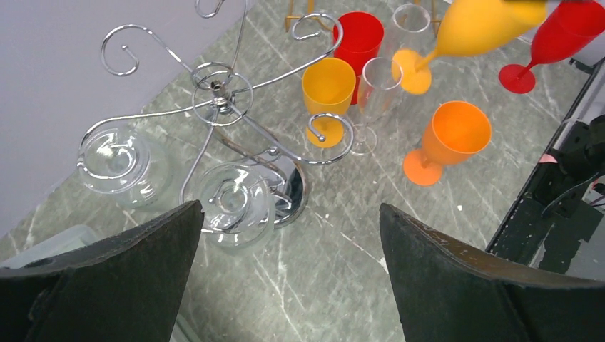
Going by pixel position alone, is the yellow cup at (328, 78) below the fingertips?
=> No.
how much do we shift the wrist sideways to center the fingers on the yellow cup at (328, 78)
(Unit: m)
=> 0.047 metres to the right.
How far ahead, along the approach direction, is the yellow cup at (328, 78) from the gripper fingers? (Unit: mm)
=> Approximately 368 millimetres.
